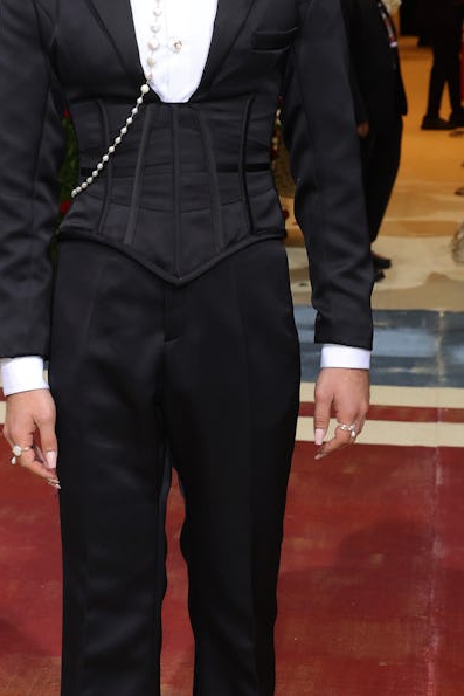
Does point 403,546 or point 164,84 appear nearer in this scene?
point 164,84

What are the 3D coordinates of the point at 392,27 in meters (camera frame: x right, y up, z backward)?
(0.76, 1.52, -8.12)

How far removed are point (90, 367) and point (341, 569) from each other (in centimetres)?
201

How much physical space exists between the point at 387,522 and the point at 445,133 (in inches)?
391

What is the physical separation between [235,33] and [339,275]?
1.24 feet

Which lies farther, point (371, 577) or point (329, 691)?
point (371, 577)

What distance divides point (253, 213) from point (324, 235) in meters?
0.13

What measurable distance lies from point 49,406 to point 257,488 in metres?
0.32

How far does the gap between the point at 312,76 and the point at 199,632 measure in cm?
82

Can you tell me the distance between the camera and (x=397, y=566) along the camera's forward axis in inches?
167

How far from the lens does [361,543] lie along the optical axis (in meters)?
4.41

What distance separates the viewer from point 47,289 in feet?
7.80

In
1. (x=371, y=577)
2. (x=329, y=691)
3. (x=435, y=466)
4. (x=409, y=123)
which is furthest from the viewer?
(x=409, y=123)

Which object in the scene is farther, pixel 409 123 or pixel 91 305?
pixel 409 123

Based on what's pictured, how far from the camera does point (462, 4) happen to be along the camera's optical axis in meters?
13.4

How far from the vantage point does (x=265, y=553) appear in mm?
2461

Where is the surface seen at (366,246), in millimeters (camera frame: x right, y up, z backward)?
(193, 146, -2462)

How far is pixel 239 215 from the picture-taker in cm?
234

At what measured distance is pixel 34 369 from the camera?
2.36m

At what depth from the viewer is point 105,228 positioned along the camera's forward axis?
232 cm

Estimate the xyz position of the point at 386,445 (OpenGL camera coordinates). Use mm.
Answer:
(475, -299, -5274)

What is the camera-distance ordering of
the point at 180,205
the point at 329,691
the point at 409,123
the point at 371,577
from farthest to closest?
the point at 409,123 → the point at 371,577 → the point at 329,691 → the point at 180,205

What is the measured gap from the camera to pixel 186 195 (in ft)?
7.59
